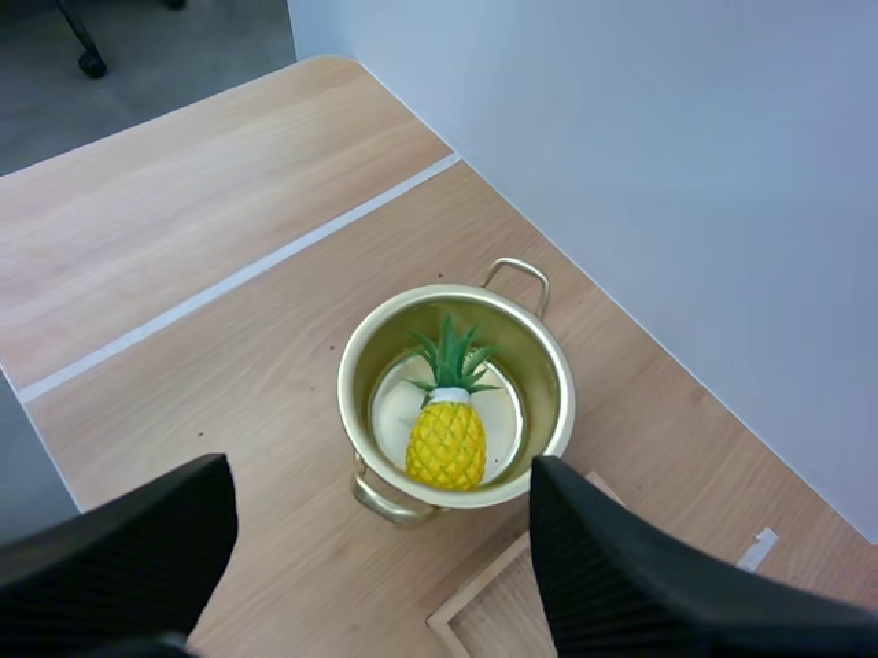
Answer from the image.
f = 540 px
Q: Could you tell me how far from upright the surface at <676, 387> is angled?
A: Approx. 90 degrees.
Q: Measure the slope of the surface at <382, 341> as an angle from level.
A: Approx. 78 degrees.
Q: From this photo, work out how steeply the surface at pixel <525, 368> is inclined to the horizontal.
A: Approx. 80 degrees.
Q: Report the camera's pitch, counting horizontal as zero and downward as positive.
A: Approx. 61 degrees.
